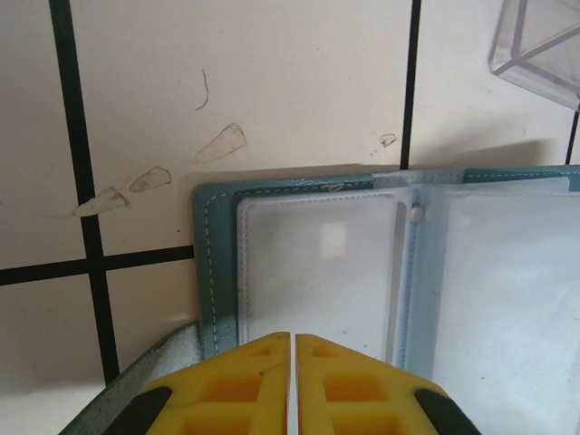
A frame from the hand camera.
Input: Looking at this photo, is the surface at column 266, row 42 or the surface at column 220, row 363 farther from where the picture was taken? Answer in JSON.
Output: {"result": "surface at column 266, row 42"}
Input: Please determine how far apart the surface at column 266, row 42 and the card holder seen at column 318, row 264 are. Report lengths in centimeters. Answer in JSON.
Output: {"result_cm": 6.6}
Input: Find the real distance, not the image one, between the surface at column 209, row 265 and the surface at column 309, row 169. Report lengths in centimeters. Answer in JSON.
Output: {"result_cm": 4.2}
Input: Identify whichever of the surface at column 209, row 265 and the surface at column 457, row 351 lies farther from the camera. Answer in JSON.
Output: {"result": "surface at column 457, row 351"}
Input: Checking: how far is the card holder seen at column 318, row 264 from my camera right now? Report lengths in centimeters. Answer in JSON.
Output: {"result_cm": 11.3}
Input: How far from the camera would you say the surface at column 209, row 137 is? Report lengths in centimeters. Answer in JSON.
Output: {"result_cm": 9.7}
Input: In this picture, how far from the camera is the surface at column 34, row 184? Report lengths in centimeters. Answer in JSON.
Output: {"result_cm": 8.2}
Input: Less than 20 centimetres between the lens and the surface at column 309, row 169? Answer in JSON.
Output: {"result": true}
